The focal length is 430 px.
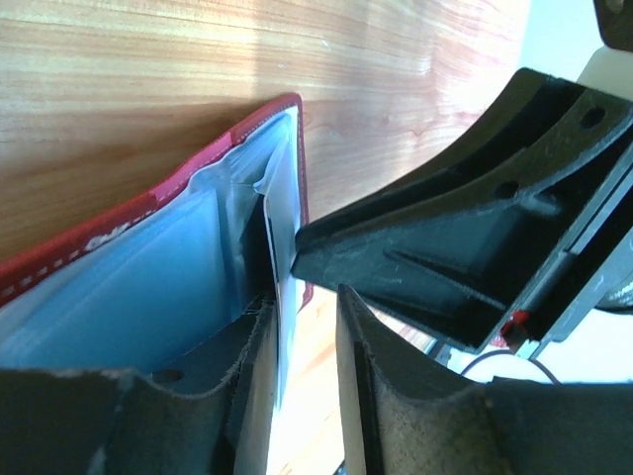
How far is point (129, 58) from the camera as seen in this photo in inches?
4.41

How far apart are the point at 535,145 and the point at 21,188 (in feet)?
0.49

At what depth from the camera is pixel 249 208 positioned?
0.14 m

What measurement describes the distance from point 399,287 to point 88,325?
109 millimetres

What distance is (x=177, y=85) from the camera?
0.13m

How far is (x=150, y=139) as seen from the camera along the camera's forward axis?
12.3 centimetres

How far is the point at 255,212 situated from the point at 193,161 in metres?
0.03

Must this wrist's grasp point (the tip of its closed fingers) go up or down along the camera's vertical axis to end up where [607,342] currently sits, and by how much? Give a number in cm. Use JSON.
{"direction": "down", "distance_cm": 14.3}

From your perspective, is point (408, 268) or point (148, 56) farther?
point (408, 268)

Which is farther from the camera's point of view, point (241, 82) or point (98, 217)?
point (241, 82)

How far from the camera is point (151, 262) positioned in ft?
0.39

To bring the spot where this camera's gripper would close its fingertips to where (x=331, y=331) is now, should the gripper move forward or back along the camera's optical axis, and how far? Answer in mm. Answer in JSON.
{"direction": "forward", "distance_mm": 112}

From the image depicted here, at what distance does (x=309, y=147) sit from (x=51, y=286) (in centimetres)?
12.3

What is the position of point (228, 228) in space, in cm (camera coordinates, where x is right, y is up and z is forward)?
(-2.8, 0.3, 13.9)

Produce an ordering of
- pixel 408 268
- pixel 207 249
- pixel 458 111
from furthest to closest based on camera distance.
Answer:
1. pixel 458 111
2. pixel 408 268
3. pixel 207 249

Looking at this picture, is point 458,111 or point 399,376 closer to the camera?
point 399,376

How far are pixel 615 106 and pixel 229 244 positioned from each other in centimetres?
12.5

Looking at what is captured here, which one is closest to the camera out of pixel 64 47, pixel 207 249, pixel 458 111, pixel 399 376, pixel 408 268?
pixel 399 376

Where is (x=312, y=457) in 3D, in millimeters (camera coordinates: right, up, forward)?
(-3, -146, 281)

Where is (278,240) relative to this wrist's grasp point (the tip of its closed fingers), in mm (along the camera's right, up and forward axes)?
(-10, 18, 5)

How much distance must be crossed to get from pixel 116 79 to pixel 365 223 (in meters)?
0.09

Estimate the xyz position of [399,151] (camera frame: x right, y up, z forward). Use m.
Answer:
(0.055, 0.057, 0.286)

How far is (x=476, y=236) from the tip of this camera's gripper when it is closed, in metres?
0.07

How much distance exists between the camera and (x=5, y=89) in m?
0.09

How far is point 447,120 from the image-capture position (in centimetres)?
36.1

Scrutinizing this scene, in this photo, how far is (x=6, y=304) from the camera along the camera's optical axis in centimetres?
9.3

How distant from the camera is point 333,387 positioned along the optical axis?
0.935 ft
